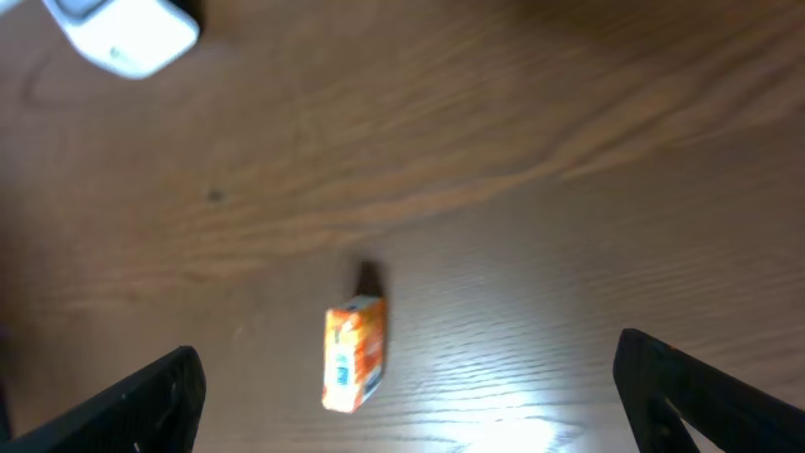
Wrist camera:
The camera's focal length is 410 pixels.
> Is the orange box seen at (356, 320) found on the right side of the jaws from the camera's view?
no
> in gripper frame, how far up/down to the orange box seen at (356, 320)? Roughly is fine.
Move the gripper 11 centimeters down.
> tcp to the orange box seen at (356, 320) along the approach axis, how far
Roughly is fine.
It's 16 centimeters.
